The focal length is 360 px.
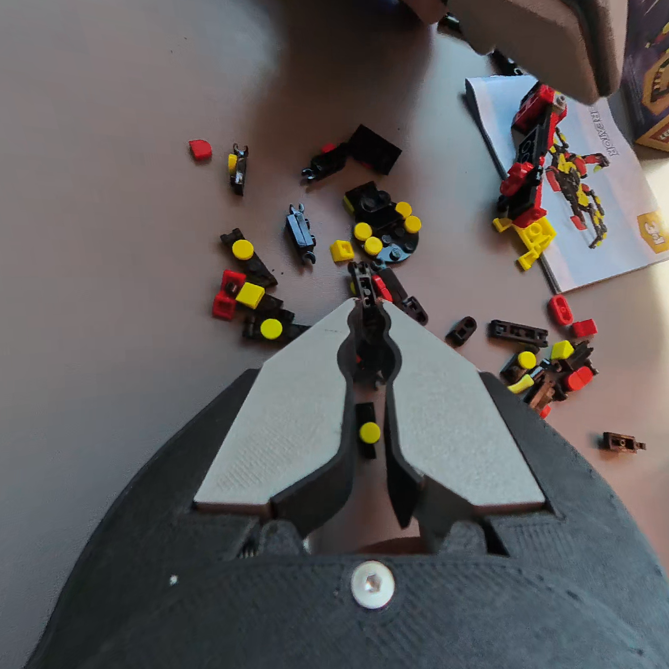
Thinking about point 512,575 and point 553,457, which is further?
point 553,457

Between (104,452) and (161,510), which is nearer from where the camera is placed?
(161,510)

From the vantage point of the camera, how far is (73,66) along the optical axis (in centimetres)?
16.4

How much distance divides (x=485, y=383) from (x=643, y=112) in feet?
0.845

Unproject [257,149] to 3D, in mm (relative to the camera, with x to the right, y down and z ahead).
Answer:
(-33, -84, 170)

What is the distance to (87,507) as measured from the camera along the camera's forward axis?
0.406 ft

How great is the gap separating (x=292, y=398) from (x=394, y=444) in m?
0.027

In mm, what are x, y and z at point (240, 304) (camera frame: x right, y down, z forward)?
(-36, -12, 149)

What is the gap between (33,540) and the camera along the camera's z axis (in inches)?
4.70

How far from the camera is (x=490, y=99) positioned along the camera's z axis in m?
0.199

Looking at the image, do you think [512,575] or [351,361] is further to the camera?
[351,361]

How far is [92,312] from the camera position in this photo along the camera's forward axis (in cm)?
14.0

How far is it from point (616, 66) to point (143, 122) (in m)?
0.182

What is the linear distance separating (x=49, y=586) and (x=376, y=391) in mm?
119

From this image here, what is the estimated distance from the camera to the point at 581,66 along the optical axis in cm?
11.5

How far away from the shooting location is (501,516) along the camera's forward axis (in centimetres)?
6.0

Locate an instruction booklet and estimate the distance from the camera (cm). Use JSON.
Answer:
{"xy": [610, 205], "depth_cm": 20.1}

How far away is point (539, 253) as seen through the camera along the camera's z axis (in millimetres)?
178
